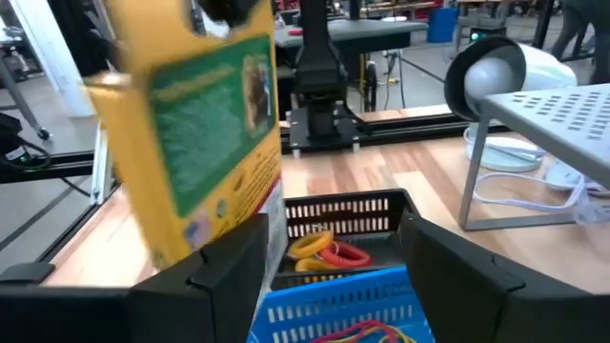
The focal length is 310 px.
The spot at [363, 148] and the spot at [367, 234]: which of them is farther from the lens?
The spot at [363, 148].
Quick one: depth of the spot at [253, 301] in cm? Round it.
Roughly 9 centimetres.
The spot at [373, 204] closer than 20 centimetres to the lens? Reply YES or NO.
NO.
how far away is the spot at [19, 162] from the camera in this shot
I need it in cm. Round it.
Roughly 58 centimetres.
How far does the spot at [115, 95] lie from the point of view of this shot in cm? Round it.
Roughly 5 centimetres.
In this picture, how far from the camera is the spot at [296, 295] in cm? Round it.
Roughly 24 centimetres.
